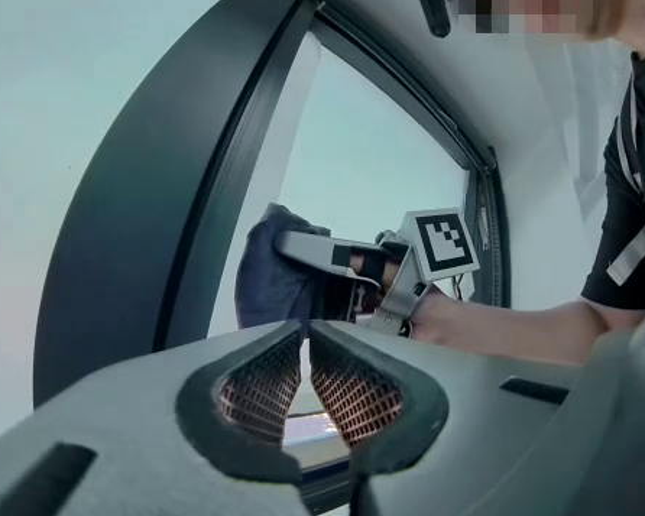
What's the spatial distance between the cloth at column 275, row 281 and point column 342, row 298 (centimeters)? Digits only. 7.8
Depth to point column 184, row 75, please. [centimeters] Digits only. 12.2
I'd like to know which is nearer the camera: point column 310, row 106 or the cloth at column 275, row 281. cloth at column 275, row 281
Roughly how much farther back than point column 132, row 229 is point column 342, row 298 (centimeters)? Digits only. 12.9
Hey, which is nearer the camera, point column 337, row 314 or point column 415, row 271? point column 415, row 271
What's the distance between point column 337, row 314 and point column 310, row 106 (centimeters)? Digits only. 38.5
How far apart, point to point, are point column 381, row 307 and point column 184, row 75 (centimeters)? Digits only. 26.7
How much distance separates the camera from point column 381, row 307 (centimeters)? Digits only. 19.4
